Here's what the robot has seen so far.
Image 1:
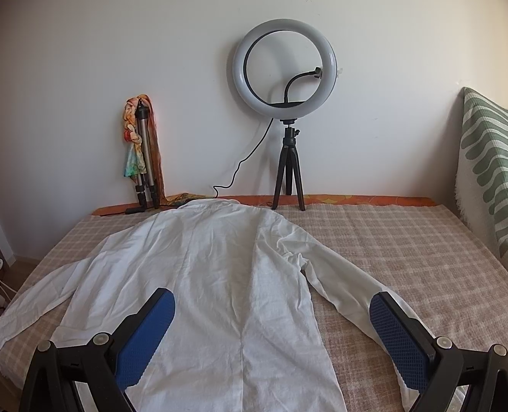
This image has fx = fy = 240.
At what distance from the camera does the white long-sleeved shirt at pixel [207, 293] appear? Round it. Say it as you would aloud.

Thirty-five centimetres

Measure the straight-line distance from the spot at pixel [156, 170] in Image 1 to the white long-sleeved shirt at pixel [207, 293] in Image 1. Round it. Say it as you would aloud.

Forty-three centimetres

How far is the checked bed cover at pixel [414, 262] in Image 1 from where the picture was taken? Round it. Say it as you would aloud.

Thirty-seven centimetres

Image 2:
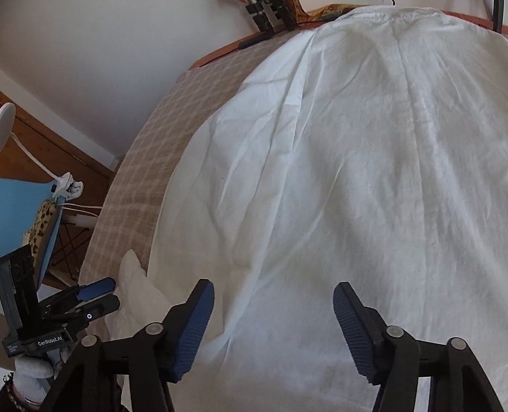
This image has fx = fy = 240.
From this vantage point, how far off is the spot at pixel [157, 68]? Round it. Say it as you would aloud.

Sixty-two centimetres

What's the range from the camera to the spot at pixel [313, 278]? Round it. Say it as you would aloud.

Thirteen centimetres

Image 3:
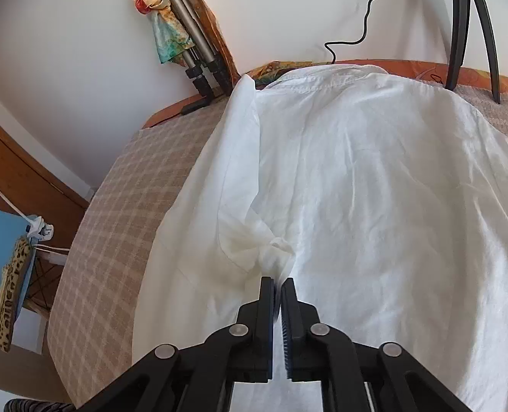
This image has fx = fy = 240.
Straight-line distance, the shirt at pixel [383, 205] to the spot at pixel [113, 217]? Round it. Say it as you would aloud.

Thirty-eight centimetres

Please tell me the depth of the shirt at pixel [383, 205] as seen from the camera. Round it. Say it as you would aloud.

Fifteen centimetres

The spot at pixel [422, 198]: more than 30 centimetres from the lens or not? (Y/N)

N

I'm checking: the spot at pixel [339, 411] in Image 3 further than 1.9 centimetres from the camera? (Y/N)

Y

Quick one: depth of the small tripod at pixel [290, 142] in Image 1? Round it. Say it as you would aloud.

Fifty-six centimetres

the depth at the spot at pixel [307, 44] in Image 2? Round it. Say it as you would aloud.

Twenty-five centimetres

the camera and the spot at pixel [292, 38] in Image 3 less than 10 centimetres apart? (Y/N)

N

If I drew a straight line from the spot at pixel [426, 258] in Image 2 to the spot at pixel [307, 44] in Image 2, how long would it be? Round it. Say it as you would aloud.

Twenty-eight centimetres

